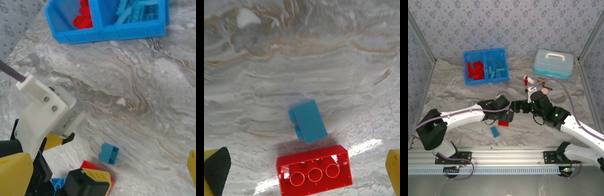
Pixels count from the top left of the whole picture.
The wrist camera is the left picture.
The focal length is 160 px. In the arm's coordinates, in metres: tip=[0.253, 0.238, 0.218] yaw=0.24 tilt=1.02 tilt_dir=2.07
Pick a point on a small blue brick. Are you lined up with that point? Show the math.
Small blue brick: pixel (108, 153)
Going straight down, the gripper lands at: (158, 178)
Gap right in the image: about -0.072 m
Gap up in the image: about 0.039 m
Image right, in the arm's axes = (cos(yaw), sin(yaw)) = (cos(0.24), sin(0.24)) = (0.971, 0.238)
Image up, in the arm's axes = (-sin(yaw), cos(yaw)) = (-0.238, 0.971)
Move = gap right * image right + gap up * image up = -0.072 * (0.971, 0.238) + 0.039 * (-0.238, 0.971) = (-0.079, 0.021) m
Target = tip + move = (0.253, 0.238) + (-0.079, 0.021) = (0.174, 0.259) m
Length of the move = sqrt((-0.079)^2 + 0.021^2) = 0.082 m
Lined up (within 0.02 m)? 0.082 >= 0.02, so no
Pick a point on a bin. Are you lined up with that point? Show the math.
Bin: pixel (112, 33)
Going straight down, the gripper lands at: (158, 178)
Gap right in the image: about -0.050 m
Gap up in the image: about 0.312 m
Image right, in the arm's axes = (cos(yaw), sin(yaw)) = (cos(0.24), sin(0.24)) = (0.971, 0.238)
Image up, in the arm's axes = (-sin(yaw), cos(yaw)) = (-0.238, 0.971)
Move = gap right * image right + gap up * image up = -0.050 * (0.971, 0.238) + 0.312 * (-0.238, 0.971) = (-0.123, 0.291) m
Target = tip + move = (0.253, 0.238) + (-0.123, 0.291) = (0.130, 0.529) m
Length of the move = sqrt((-0.123)^2 + 0.291^2) = 0.316 m
Lined up (within 0.02 m)? 0.316 >= 0.02, so no
